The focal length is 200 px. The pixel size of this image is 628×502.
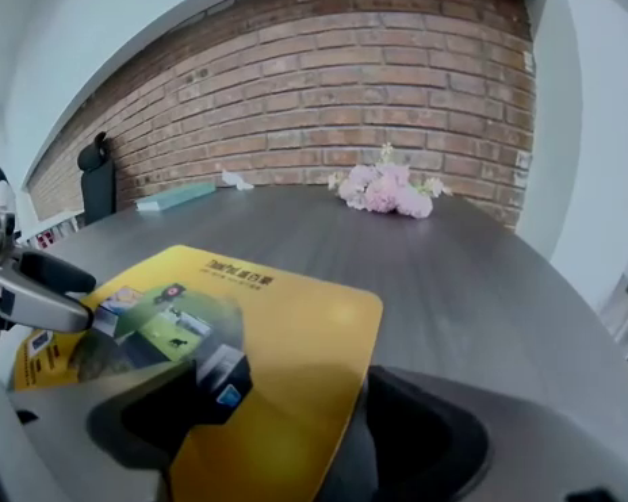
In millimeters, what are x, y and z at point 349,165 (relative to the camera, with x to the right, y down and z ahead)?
(113, -259, 608)

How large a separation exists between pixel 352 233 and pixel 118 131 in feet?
4.119

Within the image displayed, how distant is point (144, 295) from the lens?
0.161 meters

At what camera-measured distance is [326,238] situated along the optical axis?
27.9 cm

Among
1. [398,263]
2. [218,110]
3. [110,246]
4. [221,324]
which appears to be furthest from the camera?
[218,110]

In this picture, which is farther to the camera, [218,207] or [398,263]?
[218,207]

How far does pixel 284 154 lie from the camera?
629 millimetres

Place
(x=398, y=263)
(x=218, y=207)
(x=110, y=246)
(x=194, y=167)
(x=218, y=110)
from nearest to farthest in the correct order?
(x=398, y=263)
(x=110, y=246)
(x=218, y=207)
(x=218, y=110)
(x=194, y=167)

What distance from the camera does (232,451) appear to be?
66 millimetres

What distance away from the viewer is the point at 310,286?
7.31 inches

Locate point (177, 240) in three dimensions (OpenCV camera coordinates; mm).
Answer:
(-221, -21, 289)

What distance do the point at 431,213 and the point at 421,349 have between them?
34.2 centimetres

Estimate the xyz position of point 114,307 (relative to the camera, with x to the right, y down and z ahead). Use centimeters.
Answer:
(-19.5, 5.5, 13.9)

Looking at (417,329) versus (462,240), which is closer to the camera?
(417,329)

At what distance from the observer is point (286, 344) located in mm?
127

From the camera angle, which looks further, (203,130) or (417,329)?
(203,130)

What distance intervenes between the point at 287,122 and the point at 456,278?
616 millimetres

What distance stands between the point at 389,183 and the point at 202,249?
32.4 centimetres

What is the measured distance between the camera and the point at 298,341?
130 mm

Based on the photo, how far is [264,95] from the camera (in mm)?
553

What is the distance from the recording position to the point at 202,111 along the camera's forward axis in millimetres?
600

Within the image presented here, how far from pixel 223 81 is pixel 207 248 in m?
0.659

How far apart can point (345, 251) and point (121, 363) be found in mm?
245
